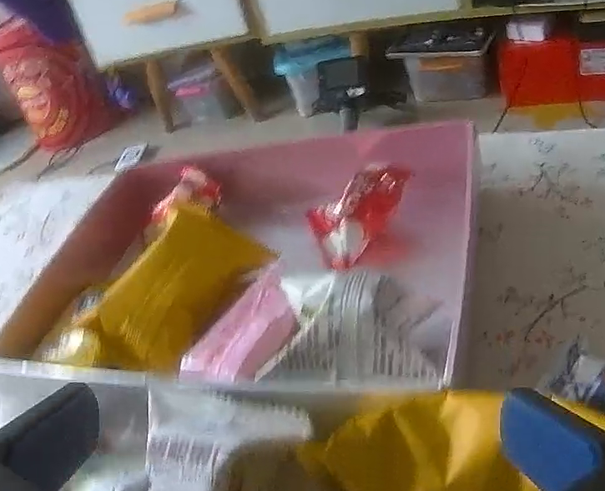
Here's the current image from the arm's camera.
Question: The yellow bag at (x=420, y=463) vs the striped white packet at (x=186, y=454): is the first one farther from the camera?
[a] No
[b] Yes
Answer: a

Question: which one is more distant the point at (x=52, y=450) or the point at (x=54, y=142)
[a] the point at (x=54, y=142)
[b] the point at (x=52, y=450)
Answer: a

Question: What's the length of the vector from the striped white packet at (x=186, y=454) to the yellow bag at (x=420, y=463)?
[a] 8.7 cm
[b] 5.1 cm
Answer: a

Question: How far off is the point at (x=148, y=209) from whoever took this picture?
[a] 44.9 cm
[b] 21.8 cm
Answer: a

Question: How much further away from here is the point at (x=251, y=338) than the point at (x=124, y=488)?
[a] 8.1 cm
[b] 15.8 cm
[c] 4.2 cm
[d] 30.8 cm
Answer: c

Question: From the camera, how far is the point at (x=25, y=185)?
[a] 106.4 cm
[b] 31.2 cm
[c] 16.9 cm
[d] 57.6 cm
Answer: d

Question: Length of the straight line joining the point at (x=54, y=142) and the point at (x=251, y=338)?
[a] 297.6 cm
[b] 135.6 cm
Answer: b

